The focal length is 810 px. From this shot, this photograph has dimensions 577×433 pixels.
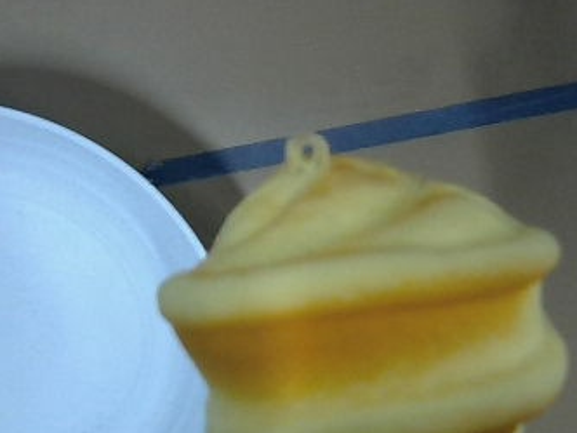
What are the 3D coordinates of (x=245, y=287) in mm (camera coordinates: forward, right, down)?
(104, -5, 9)

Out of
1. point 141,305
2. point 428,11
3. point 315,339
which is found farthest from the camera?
point 141,305

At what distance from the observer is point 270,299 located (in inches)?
4.02

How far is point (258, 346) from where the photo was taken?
0.104 metres

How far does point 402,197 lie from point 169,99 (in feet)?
0.662

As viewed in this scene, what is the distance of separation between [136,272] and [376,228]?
0.734ft

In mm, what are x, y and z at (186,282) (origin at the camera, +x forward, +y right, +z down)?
(111, -14, 9)

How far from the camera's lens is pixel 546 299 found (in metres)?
0.320

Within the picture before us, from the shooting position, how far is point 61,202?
1.032ft

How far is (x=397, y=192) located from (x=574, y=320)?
23.4 cm

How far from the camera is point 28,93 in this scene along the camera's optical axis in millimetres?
306

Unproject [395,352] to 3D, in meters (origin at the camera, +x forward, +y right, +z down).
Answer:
(0.104, 0.014, 0.017)

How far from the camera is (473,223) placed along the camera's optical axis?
11.3 cm

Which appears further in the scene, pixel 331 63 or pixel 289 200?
pixel 331 63

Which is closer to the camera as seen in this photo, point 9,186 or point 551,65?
point 551,65

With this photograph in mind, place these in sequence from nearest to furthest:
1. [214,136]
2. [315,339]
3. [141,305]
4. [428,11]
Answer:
[315,339] → [428,11] → [214,136] → [141,305]

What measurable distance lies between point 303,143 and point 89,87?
0.279 ft

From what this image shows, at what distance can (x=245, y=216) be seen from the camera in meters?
0.117

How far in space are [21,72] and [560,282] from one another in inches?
8.75

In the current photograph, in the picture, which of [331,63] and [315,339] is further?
[331,63]

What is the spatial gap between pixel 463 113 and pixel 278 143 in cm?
7.0

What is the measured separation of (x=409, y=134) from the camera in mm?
301

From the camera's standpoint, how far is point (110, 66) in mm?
300
